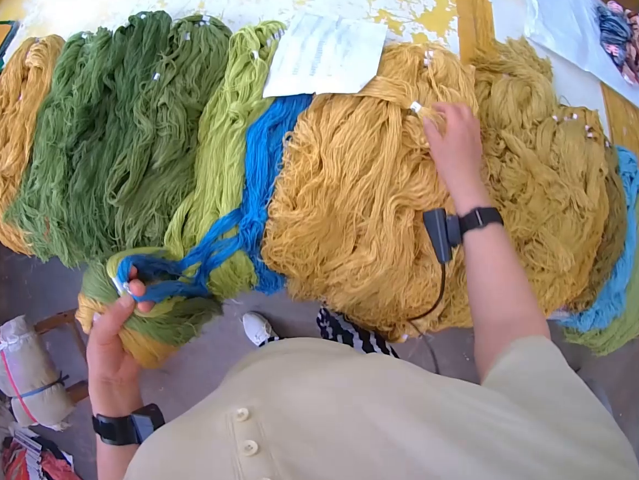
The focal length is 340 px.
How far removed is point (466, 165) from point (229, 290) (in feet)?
1.423

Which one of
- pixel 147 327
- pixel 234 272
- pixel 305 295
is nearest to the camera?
pixel 147 327

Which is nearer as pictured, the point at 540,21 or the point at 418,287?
the point at 418,287

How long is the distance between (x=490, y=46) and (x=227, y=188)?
2.459 feet

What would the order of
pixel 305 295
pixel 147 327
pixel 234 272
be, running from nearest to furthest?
pixel 147 327 → pixel 234 272 → pixel 305 295

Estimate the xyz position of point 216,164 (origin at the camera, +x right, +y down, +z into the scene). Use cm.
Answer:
(-18.2, -13.2, 57.0)

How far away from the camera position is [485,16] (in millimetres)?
700

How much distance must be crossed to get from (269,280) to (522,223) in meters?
0.481

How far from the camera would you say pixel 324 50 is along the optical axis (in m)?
0.567

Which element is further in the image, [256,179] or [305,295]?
[305,295]

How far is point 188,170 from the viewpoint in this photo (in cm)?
55.6

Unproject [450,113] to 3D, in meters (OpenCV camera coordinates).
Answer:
(0.193, -0.179, 0.441)

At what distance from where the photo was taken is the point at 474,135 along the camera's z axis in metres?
0.420

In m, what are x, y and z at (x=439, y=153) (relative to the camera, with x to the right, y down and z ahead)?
(0.167, -0.118, 0.438)

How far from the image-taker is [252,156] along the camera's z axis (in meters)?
0.566

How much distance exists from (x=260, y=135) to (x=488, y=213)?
0.392 m

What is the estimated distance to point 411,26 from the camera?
67.8 cm

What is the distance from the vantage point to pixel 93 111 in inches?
19.38

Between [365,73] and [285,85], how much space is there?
0.145m

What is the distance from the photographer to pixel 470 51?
2.254ft

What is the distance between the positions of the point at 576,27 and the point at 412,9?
27.92 inches

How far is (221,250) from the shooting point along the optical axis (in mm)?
545
